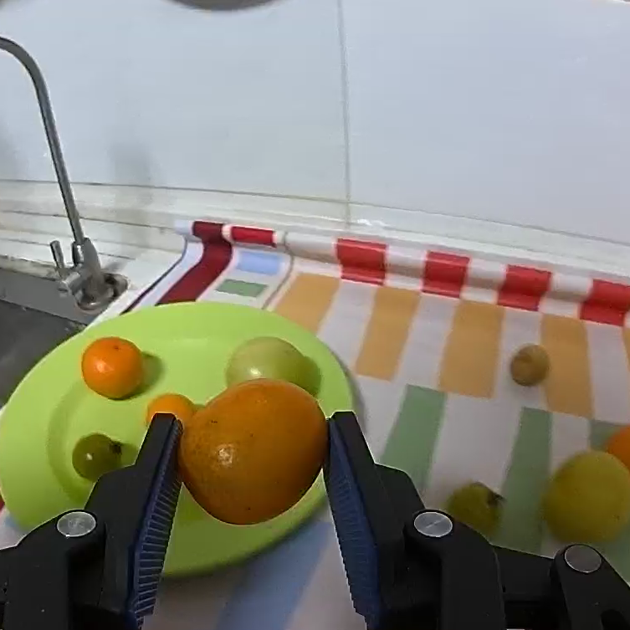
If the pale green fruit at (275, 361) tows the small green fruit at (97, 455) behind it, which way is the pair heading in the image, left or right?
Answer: Right
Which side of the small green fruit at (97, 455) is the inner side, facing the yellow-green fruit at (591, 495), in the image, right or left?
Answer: Right
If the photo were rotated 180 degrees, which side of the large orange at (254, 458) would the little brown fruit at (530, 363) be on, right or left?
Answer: Left
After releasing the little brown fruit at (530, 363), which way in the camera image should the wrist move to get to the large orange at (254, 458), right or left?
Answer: Left
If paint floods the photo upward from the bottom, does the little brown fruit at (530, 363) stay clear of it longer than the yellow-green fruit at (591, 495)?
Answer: Yes
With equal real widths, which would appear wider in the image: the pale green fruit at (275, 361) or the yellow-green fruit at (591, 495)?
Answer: The yellow-green fruit
